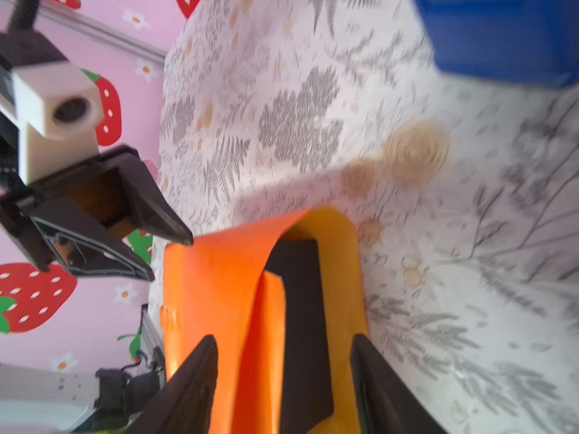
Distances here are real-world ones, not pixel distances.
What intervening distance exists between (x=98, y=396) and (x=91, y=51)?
77.2 cm

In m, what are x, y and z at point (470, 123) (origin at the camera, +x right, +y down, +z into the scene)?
(0.099, -0.048, 0.135)

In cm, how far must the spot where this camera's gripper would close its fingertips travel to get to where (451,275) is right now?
10.3

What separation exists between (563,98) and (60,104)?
0.815ft

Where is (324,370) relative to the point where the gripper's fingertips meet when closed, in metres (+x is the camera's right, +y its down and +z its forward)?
(0.029, 0.063, 0.097)

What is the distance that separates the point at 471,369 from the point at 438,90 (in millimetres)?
146

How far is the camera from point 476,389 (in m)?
0.13

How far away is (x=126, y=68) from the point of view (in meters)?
0.70

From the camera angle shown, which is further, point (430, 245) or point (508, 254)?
point (430, 245)

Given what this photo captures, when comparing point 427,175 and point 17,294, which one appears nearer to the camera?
point 427,175

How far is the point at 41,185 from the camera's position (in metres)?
0.15

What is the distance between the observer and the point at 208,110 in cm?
42.5

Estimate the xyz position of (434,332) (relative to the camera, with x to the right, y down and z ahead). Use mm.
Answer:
(84, 62, 144)

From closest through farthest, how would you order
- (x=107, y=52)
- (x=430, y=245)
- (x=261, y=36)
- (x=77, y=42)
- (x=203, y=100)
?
1. (x=430, y=245)
2. (x=261, y=36)
3. (x=203, y=100)
4. (x=77, y=42)
5. (x=107, y=52)

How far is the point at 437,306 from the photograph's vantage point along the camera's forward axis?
143mm

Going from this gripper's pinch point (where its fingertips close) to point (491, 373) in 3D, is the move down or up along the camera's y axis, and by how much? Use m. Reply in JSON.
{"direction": "down", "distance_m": 0.023}

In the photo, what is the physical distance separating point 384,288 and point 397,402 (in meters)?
0.11

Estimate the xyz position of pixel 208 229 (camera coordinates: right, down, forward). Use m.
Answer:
(-0.134, 0.020, 0.400)

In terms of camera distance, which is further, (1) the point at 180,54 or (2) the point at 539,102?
(1) the point at 180,54

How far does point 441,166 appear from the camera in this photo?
14.4 centimetres

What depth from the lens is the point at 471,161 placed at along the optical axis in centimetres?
13.4

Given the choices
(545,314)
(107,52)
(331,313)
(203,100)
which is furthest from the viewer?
(107,52)

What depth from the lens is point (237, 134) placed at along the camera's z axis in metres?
0.34

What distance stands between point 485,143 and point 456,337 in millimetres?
98

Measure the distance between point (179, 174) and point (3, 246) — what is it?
1.536 ft

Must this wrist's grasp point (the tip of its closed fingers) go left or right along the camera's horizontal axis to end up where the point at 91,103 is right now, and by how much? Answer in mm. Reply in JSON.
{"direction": "left", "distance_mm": 118}

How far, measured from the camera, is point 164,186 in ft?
2.08
